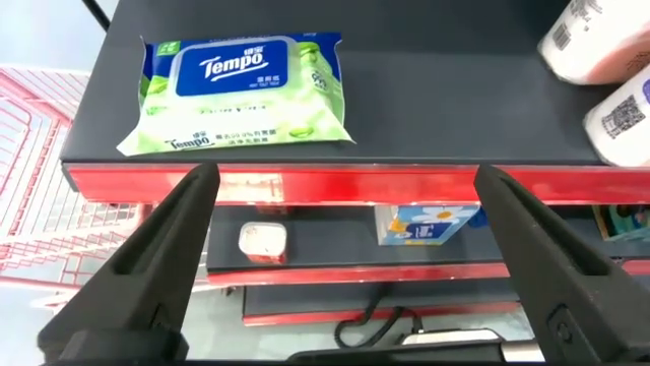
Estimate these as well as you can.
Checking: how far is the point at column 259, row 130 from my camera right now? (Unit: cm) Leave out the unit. 29.1
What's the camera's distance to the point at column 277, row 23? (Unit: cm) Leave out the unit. 41.1
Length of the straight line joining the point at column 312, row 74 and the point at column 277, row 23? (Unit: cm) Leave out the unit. 16.9
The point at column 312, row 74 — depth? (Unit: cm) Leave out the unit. 28.8
